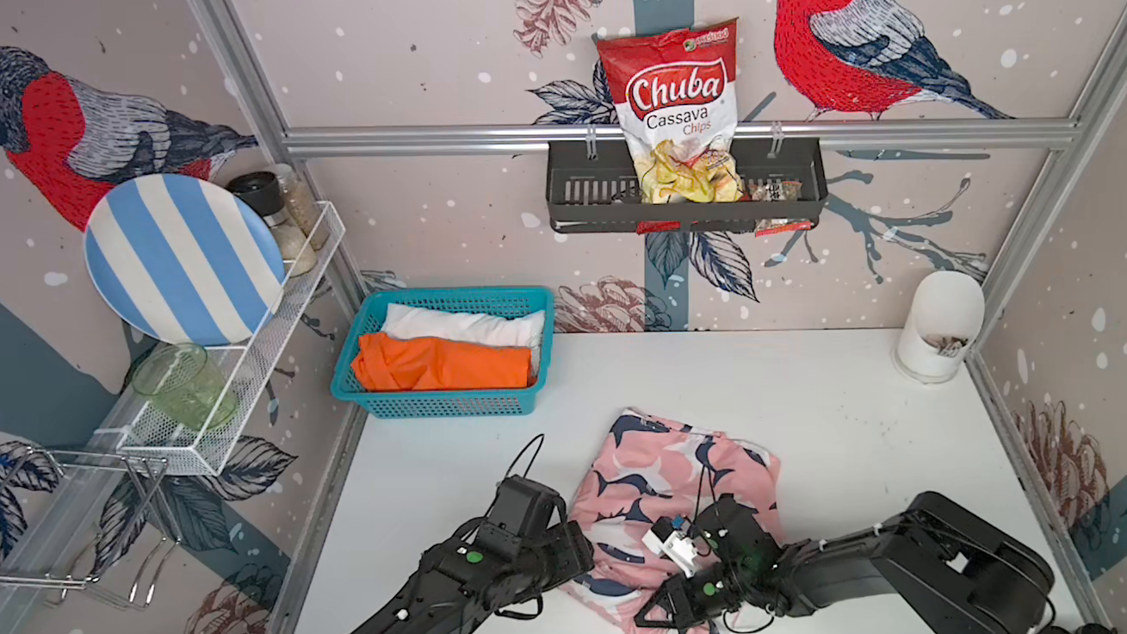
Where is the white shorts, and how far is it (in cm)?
(525, 332), 113.9 cm
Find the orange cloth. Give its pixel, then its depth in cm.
(380, 361), 108.1 cm
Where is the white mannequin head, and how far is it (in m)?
(948, 304), 1.100 m
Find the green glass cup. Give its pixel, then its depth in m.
(180, 378), 0.720 m
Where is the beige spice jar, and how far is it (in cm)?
(300, 203), 86.5 cm
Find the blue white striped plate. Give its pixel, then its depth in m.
(188, 261), 0.743 m
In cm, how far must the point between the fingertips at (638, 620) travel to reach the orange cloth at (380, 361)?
61.7
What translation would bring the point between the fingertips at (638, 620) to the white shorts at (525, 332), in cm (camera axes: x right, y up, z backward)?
-20.7, 42.1, -27.3
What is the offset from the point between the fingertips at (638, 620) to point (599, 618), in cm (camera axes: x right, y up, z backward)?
-5.4, 0.1, -0.8
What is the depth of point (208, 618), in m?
0.817
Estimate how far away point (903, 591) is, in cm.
52.5
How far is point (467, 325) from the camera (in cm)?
117.4
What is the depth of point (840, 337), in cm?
123.6
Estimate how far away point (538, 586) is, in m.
0.725
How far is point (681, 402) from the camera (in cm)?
113.1
